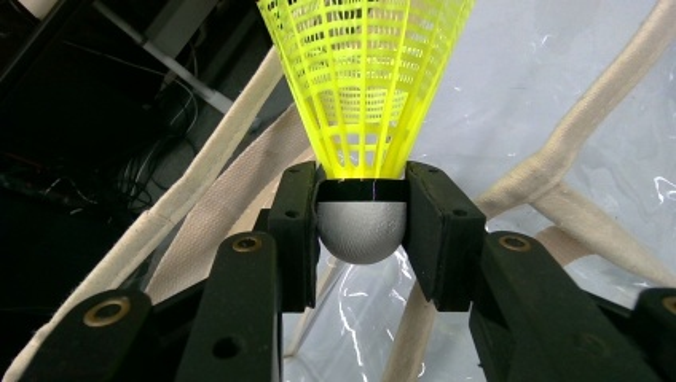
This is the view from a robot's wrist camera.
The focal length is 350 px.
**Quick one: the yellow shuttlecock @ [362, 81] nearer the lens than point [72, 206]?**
yep

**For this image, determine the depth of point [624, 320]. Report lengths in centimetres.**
about 6.2 cm

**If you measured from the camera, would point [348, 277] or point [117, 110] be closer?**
point [348, 277]

